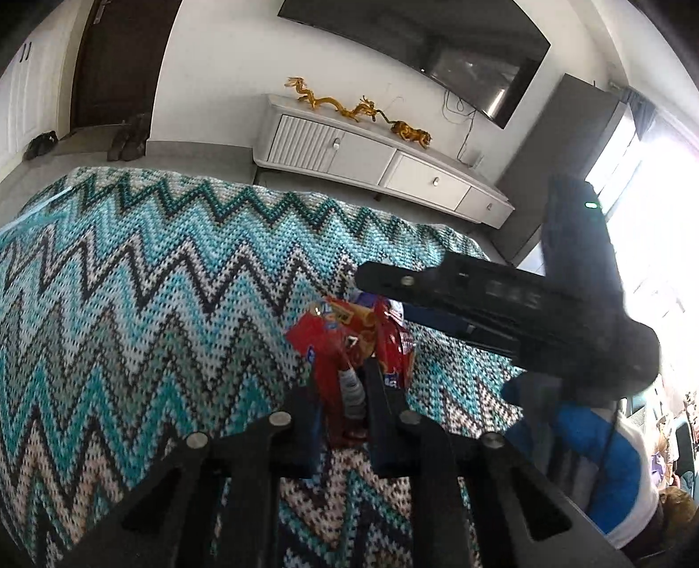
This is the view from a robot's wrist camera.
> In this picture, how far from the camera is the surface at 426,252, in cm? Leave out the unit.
29.6
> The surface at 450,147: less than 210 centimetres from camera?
yes
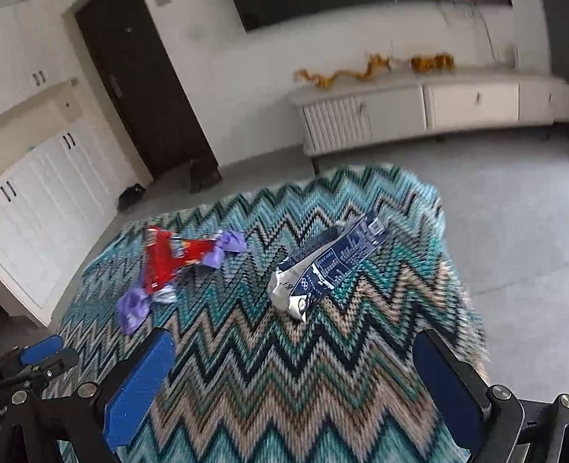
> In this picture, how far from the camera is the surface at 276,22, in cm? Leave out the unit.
113.5
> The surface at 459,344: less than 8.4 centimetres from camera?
no
